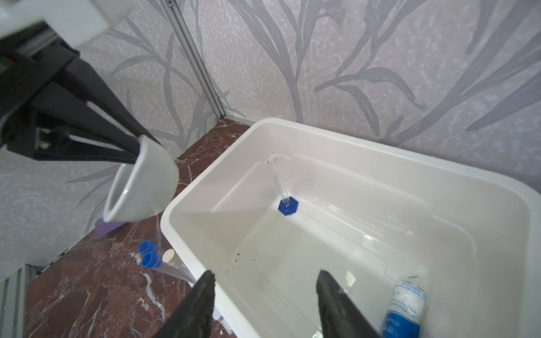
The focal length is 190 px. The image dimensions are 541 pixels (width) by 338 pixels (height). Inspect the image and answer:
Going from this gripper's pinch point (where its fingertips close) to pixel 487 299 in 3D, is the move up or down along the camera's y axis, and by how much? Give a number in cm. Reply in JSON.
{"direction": "down", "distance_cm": 4.4}

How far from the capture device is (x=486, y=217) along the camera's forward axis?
0.599 feet

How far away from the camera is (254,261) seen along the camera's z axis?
0.356m

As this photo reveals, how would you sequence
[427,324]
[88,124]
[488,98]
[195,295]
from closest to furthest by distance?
[195,295], [88,124], [427,324], [488,98]

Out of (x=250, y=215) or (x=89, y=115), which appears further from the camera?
(x=250, y=215)

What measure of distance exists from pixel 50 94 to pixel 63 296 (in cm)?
54.8

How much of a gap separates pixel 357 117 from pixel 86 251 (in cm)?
74.7

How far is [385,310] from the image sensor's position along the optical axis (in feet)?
0.861

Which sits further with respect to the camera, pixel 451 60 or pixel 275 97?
pixel 275 97

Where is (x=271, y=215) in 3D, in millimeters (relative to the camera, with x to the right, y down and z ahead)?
(17, 91, 407)

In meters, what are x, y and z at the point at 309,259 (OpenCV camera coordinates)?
(0.079, 0.145, 0.331)

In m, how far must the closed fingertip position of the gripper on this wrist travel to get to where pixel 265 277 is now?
0.270

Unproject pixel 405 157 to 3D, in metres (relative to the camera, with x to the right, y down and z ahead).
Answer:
(0.156, -0.013, 0.209)

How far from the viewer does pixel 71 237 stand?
0.589 meters

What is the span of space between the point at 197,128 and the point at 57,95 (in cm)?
67.5

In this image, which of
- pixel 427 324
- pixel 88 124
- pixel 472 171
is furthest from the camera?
pixel 427 324

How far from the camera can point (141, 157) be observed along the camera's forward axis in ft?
0.459

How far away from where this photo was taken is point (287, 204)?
0.406m

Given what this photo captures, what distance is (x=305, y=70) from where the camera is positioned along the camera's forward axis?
0.436 m

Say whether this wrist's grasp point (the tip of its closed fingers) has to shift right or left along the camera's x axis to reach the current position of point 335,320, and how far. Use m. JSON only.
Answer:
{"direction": "right", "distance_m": 0.028}

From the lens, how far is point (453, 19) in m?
0.250

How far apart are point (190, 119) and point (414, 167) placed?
0.721 metres

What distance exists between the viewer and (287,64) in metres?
0.458

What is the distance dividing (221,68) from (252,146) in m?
0.424

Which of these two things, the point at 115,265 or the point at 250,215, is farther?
the point at 115,265

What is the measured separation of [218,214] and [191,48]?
22.71 inches

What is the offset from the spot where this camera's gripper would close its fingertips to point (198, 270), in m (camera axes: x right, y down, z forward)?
(-0.065, 0.045, 0.099)
